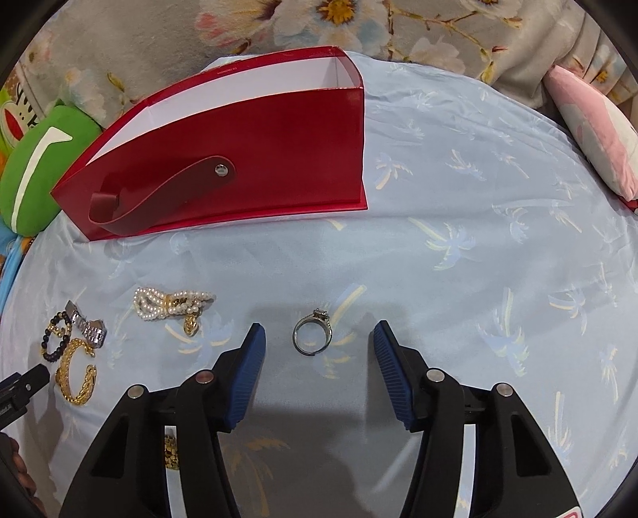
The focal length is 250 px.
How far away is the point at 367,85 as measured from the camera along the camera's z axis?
1.001 feet

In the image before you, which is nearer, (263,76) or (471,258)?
(471,258)

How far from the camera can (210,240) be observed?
165 mm

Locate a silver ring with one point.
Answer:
[313,332]

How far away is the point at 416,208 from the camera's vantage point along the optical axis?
17.3 centimetres

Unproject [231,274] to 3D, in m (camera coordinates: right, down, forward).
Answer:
(-0.057, 0.004, 0.152)

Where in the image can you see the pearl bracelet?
[173,305]

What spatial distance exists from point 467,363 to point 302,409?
8.8cm

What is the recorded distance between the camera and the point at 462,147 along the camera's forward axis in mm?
229

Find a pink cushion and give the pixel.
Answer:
[598,127]

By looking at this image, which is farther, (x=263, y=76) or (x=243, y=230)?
(x=263, y=76)

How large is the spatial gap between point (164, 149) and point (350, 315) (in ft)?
0.528

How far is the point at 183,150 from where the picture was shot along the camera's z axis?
13.2 cm

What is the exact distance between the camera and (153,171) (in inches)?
5.58

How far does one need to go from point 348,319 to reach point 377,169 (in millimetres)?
144

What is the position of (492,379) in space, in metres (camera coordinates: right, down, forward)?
(0.092, 0.060, 0.099)

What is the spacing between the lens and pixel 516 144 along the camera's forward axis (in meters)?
0.240

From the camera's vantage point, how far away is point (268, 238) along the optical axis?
0.536 feet

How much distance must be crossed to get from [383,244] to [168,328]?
15.0cm

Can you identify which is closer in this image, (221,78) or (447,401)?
(447,401)
